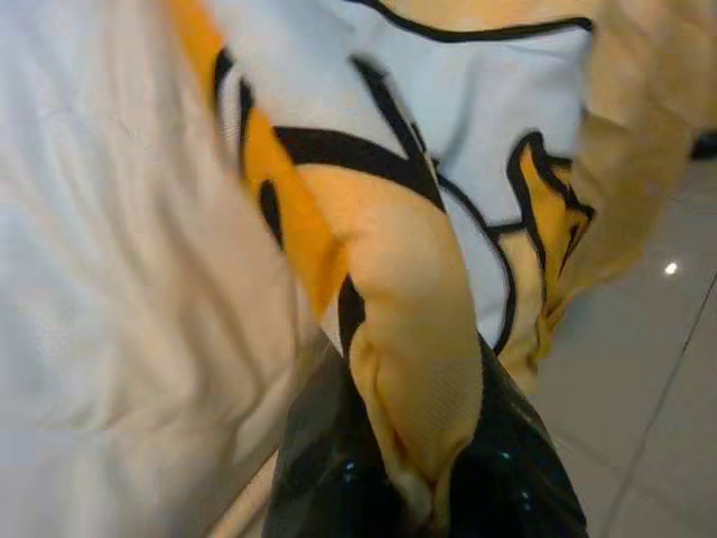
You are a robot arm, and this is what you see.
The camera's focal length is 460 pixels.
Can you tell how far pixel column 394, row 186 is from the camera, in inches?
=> approx. 2.4 in
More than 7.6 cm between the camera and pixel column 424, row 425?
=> no
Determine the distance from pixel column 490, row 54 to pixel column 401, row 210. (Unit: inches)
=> approx. 3.9 in
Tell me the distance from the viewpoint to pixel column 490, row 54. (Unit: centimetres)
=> approx. 13.5 cm
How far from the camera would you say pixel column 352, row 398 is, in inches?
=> approx. 2.5 in
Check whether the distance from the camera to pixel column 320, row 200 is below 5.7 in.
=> yes
